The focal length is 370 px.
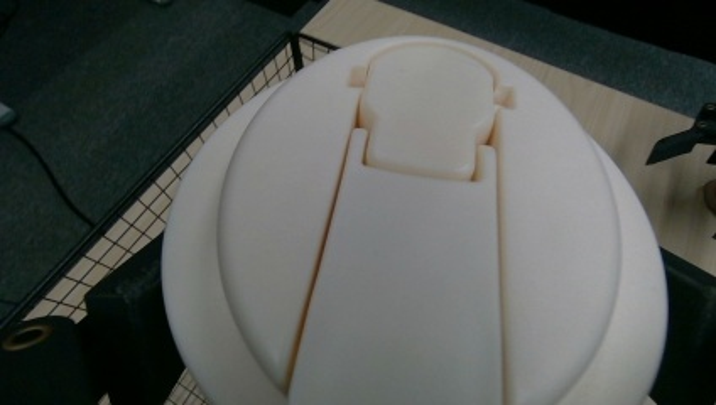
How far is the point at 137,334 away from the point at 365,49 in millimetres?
71

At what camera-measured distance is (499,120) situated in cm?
7.0

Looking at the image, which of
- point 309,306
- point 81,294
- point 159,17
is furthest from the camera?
point 159,17

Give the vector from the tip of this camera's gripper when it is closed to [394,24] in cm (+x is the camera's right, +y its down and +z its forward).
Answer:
(4.0, -25.3, 38.8)

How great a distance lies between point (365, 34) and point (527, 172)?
484mm

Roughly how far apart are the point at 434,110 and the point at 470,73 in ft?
0.044

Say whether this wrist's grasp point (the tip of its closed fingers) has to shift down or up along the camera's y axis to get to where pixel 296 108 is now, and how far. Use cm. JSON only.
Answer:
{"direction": "up", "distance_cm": 2.6}

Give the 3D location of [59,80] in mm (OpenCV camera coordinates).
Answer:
(-1043, -430, 1271)

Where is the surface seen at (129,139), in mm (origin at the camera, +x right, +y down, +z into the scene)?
(-724, -201, 1150)

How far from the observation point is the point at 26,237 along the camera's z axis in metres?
1.003

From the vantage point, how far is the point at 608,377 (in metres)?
0.054

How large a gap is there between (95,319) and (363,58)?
71 mm

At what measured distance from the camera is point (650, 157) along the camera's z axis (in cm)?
32.9

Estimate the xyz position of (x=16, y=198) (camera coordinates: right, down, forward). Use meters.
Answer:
(-0.992, -0.013, 1.055)

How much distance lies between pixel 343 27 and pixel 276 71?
11.6cm

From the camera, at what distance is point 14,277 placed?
952 millimetres

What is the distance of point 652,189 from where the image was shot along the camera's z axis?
0.384 meters

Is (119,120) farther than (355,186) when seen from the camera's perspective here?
Yes

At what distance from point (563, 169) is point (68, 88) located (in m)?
1.621

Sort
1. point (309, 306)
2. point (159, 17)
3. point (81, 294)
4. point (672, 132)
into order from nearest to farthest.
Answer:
point (309, 306), point (81, 294), point (672, 132), point (159, 17)

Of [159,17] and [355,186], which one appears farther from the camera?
[159,17]

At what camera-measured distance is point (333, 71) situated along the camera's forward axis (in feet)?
0.254

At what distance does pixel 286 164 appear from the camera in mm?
65

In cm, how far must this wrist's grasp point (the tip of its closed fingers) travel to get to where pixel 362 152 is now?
5.1

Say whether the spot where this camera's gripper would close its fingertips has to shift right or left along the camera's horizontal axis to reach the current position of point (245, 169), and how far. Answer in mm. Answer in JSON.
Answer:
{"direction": "left", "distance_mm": 30}

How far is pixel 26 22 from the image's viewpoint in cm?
141.2

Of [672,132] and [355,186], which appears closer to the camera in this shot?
[355,186]
